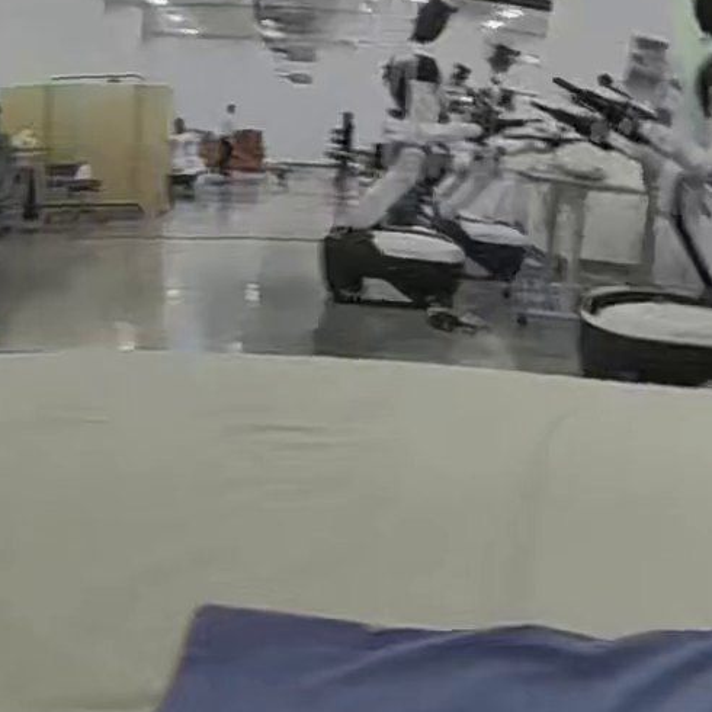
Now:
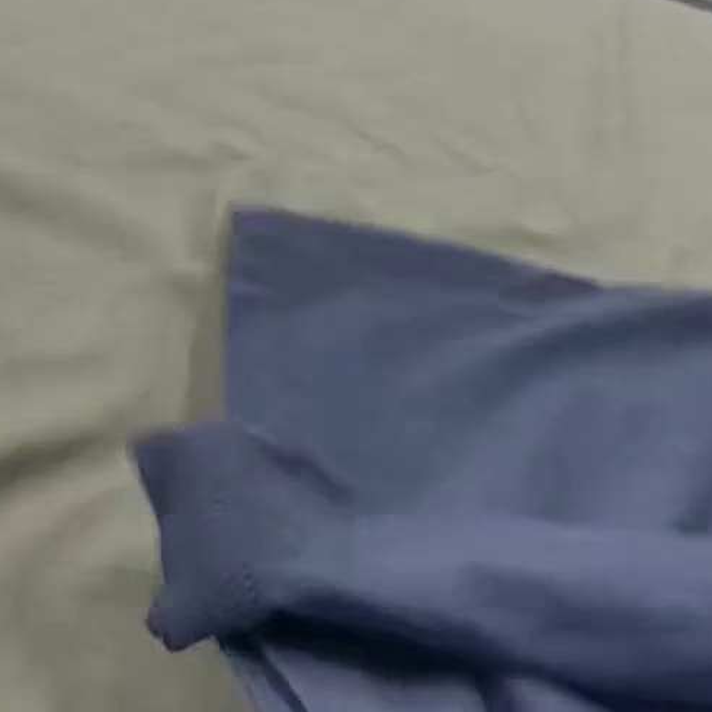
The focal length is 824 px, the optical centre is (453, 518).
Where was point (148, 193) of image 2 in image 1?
out of view
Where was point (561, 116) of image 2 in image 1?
[461, 587]
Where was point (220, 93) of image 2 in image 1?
[156, 612]
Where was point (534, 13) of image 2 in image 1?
[464, 451]
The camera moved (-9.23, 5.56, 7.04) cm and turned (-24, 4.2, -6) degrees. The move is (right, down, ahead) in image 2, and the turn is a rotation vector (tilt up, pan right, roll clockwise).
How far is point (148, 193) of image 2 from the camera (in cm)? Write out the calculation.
Same point in image 1: out of view, so can't triangulate
Depth: about 29.5 cm
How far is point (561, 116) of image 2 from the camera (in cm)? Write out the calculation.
Same point in image 1: (461, 587)
Lens distortion: too large to triangulate
Depth: about 45.5 cm
